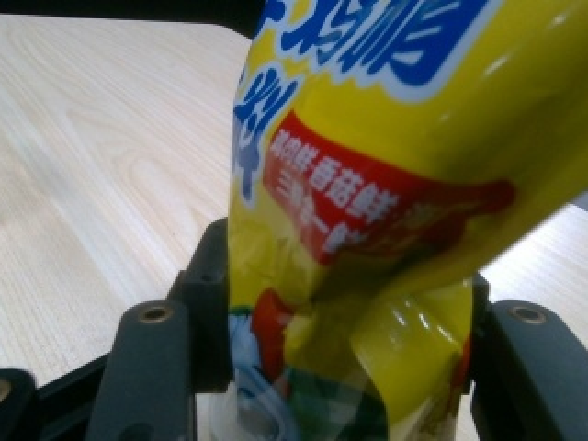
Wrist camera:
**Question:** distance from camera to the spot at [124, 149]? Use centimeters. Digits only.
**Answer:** 29.1

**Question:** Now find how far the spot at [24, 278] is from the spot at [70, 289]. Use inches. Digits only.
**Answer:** 0.9

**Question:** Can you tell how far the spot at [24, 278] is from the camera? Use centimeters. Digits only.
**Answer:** 18.1

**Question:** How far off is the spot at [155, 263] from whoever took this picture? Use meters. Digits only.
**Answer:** 0.207

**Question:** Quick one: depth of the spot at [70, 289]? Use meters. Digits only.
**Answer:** 0.182

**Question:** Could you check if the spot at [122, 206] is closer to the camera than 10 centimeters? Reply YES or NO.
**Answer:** NO

